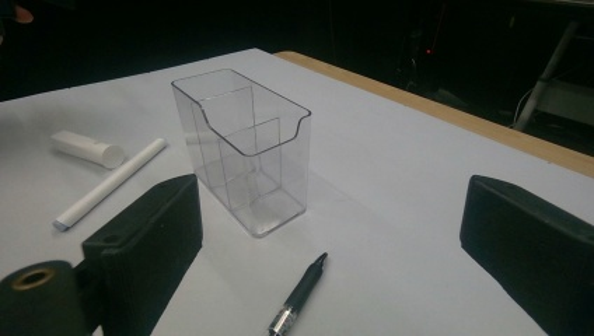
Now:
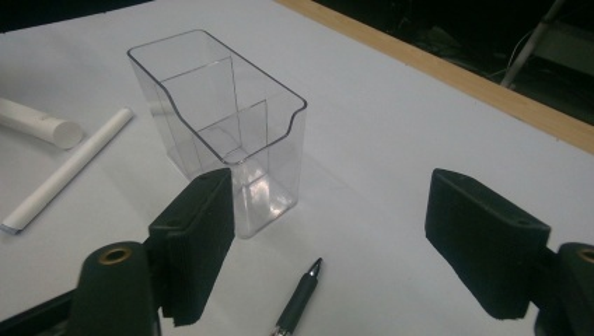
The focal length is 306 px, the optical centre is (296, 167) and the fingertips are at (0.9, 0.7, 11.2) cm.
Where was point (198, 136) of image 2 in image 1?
[223, 138]
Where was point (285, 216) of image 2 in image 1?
[294, 221]
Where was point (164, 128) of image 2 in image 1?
[195, 151]
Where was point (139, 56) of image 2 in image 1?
[181, 85]
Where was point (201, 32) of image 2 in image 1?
[228, 70]
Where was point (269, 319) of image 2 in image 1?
[278, 300]
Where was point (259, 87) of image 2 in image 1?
[273, 107]
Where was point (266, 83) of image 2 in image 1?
[279, 102]
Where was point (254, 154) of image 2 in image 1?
[268, 150]
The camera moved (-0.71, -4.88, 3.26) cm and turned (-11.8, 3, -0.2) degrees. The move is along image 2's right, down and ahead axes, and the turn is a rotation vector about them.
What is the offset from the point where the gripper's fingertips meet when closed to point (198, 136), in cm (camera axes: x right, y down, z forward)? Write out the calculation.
In image 1: (223, 138)
Lens distortion: small
With the camera's turn undone = (223, 138) rotated by (11.8, -3, 0.2) degrees = (202, 71)
Shift in y = 71 - 136 = -65 px
Pixels from centre = 71 - 167 = -96 px
Depth = (focal length · move down - pixels from centre · move ahead) / shift = (306 · (-4.88) - (-96) · 3.26) / (-65) = (-1493.28 - (-312.96)) / (-65) = -1180.32 / (-65) = 18.2 cm
Right of the camera = (x - centre x) · depth / focal length = (198 - 296) · 18.2 / 306 = -5.8 cm
Down from the camera = (y - centre y) · depth / focal length = (136 - 167) · 18.2 / 306 = -1.8 cm
From the fingertips = (right, down, depth) - fingertips = (-5.8, -1.8, 18.2) - (0.9, 0.7, 11.2) = (-6.7, -2.5, 7.0) cm
Would closing now pinch that exact spot? no
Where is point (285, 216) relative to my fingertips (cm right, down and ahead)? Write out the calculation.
In image 1: (294, 221)
Lens distortion: small
With the camera's turn undone = (294, 221) rotated by (11.8, -3, 0.2) degrees = (278, 157)
Shift in y = 157 - 216 = -59 px
Pixels from centre = 157 - 167 = -10 px
Depth = (focal length · move down - pixels from centre · move ahead) / shift = (306 · (-4.88) - (-10) · 3.26) / (-59) = (-1493.28 - (-32.6)) / (-59) = -1460.68 / (-59) = 24.8 cm
Right of the camera = (x - centre x) · depth / focal length = (285 - 296) · 24.8 / 306 = -0.9 cm
Down from the camera = (y - centre y) · depth / focal length = (216 - 167) · 24.8 / 306 = 4.0 cm
From the fingertips = (right, down, depth) - fingertips = (-0.9, 4.0, 24.8) - (0.9, 0.7, 11.2) = (-1.8, 3.3, 13.6) cm
Would closing now pinch that exact spot? no
